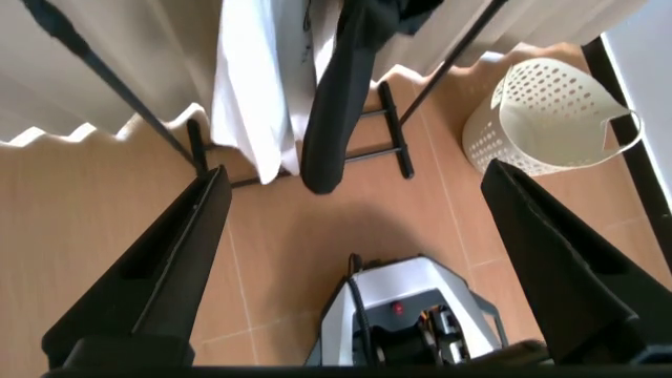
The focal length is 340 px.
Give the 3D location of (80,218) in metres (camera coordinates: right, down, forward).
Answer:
(-0.890, 0.109, 1.183)

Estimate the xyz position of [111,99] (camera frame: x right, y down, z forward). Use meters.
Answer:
(-0.693, -0.277, 1.055)

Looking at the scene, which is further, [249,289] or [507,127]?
[507,127]

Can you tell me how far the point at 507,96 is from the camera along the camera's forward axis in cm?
132.4

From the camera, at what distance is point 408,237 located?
1.24 m

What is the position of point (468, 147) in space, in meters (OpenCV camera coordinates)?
(0.505, -0.152, 1.282)

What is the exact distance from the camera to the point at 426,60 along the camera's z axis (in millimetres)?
1271

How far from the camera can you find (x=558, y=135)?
1.27m

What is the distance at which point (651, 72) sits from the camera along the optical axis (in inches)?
49.15

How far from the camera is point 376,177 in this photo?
1289 mm

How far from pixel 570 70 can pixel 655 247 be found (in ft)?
2.70

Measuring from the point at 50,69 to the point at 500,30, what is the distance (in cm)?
137.4

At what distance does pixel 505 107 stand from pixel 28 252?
181.7 centimetres

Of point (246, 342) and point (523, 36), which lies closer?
point (246, 342)

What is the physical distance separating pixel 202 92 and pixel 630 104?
1603 millimetres

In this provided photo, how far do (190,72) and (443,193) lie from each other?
3.106 feet

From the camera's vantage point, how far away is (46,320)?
3.547 feet

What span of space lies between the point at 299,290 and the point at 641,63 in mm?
1510

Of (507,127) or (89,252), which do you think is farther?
(507,127)

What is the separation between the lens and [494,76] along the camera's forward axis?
1.45 m

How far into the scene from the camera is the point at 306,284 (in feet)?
3.85
